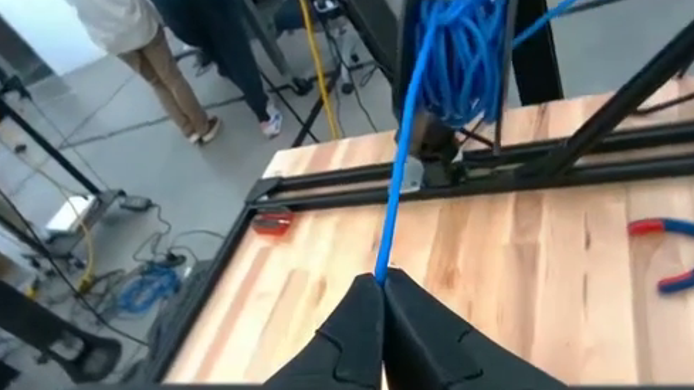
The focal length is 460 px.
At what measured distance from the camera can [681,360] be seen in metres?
0.394

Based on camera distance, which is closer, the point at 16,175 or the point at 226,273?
the point at 226,273

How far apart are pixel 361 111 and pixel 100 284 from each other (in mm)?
1722

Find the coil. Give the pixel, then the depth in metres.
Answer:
(457,46), 0.151 metres

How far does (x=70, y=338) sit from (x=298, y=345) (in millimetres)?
1859

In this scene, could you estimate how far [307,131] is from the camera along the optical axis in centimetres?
261.7

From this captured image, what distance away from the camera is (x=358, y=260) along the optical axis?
64.9 centimetres

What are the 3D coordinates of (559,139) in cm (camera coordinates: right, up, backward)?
(28.1, 7.3, -61.8)

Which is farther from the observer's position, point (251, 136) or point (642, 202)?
point (251, 136)

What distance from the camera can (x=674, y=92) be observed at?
60.8cm

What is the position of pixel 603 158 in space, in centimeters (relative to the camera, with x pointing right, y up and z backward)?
(31.7, 4.5, -57.8)

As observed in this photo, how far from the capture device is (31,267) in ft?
9.533

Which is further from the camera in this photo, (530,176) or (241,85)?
(241,85)

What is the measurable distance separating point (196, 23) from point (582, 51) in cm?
180.2

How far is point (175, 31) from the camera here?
2.392 m

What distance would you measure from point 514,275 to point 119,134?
165.49 inches

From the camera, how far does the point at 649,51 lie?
71.49 inches

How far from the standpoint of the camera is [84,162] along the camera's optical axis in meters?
3.921
